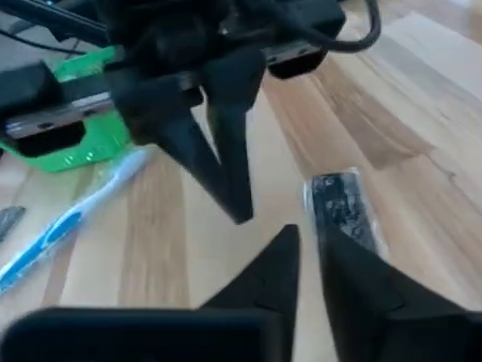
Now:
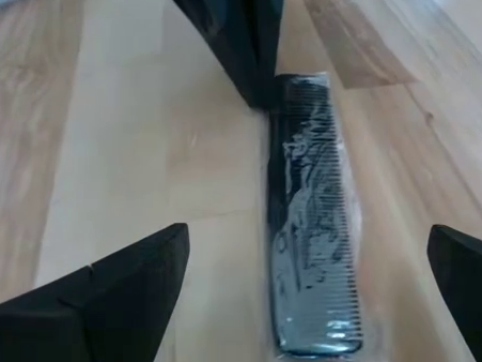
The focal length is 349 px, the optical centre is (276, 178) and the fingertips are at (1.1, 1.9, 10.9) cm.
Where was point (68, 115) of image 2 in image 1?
[187, 243]
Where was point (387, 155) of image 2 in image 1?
[422, 218]
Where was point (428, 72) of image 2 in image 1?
[443, 136]
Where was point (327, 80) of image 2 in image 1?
[356, 172]
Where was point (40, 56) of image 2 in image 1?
[160, 206]
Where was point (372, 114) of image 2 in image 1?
[403, 185]
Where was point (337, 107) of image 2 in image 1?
[369, 191]
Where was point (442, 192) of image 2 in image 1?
[474, 236]
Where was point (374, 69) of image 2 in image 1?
[397, 147]
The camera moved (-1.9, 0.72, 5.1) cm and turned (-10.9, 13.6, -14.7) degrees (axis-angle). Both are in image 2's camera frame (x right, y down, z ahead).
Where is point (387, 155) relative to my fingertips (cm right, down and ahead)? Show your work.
Same point in image 1: (422, 218)
Lens distortion: small
Corrected for the turn = (422, 218) rotated by (10.9, -13.6, 14.7) degrees = (326, 174)
Parallax in x = 326 − 387 = -61 px
Pixels from centre = 326 − 276 = 50 px
Depth = (focal length × move right − pixels from centre × move ahead) ÷ parallax = (349 × (-1.9) − 50 × 5.1) ÷ (-61) = (-663.1 − 255) ÷ (-61) = -918.1 ÷ (-61) = 15.1 cm
Right of the camera = (x − centre x) × depth ÷ focal length = (387 − 276) × 15.1 ÷ 349 = 4.8 cm
Down from the camera = (y − centre y) × depth ÷ focal length = (155 − 178) × 15.1 ÷ 349 = -1.0 cm
From the fingertips = (right, down, depth) − fingertips = (4.8, -1.0, 15.1) − (1.1, 1.9, 10.9) = (3.7, -2.9, 4.2) cm
Between the fingers? no
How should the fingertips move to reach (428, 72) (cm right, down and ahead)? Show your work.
Same point in image 1: (443, 136)
Lens distortion: small
Corrected for the turn = (443, 136) rotated by (10.9, -13.6, 14.7) degrees = (367, 105)
Parallax in x = 367 − 428 = -61 px
Pixels from centre = 367 − 276 = 91 px
Depth = (focal length × move right − pixels from centre × move ahead) ÷ parallax = (349 × (-1.9) − 91 × 5.1) ÷ (-61) = (-663.1 − 464.1) ÷ (-61) = -1127.2 ÷ (-61) = 18.5 cm
Right of the camera = (x − centre x) × depth ÷ focal length = (428 − 276) × 18.5 ÷ 349 = 8.1 cm
Down from the camera = (y − centre y) × depth ÷ focal length = (72 − 178) × 18.5 ÷ 349 = -5.6 cm
From the fingertips = (right, down, depth) − fingertips = (8.1, -5.6, 18.5) − (1.1, 1.9, 10.9) = (7.0, -7.5, 7.6) cm
Between the fingers? no
